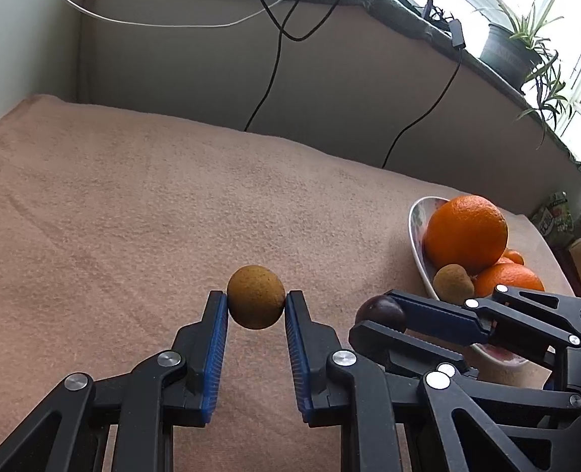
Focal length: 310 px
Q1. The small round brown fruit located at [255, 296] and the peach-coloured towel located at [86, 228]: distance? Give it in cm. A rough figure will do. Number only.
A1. 12

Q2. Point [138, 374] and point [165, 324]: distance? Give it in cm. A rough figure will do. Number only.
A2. 7

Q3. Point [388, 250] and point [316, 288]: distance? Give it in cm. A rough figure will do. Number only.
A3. 8

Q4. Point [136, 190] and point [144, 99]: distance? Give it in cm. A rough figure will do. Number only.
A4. 26

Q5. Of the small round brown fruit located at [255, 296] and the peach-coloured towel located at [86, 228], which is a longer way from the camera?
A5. peach-coloured towel

